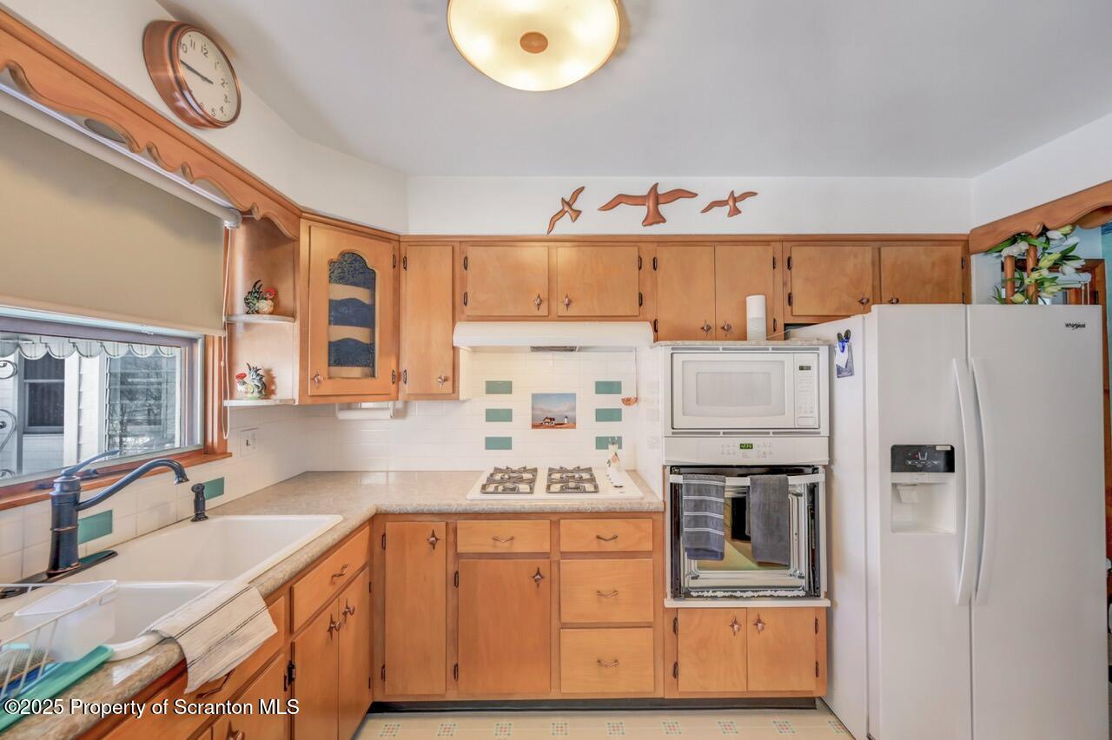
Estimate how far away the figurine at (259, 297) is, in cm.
169.8
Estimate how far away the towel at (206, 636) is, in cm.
100.0
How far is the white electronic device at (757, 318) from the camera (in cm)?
205.0
